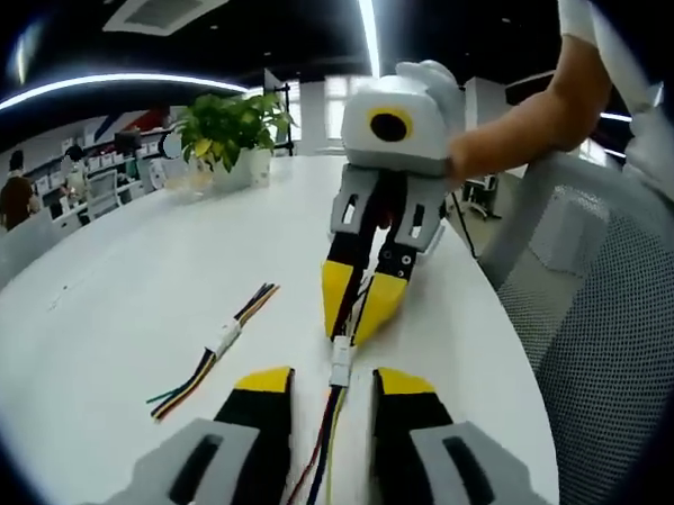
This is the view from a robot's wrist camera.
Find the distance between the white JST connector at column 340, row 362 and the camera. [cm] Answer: around 12.5 cm
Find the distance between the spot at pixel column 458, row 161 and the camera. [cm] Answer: around 19.5 cm
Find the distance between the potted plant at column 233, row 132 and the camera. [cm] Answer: around 55.2 cm
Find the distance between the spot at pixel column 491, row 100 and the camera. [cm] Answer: around 342.7 cm
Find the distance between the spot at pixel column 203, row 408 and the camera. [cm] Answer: around 10.2 cm
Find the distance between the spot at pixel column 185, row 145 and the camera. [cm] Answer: around 57.3 cm
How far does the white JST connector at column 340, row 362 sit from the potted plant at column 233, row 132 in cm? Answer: around 65.1 cm
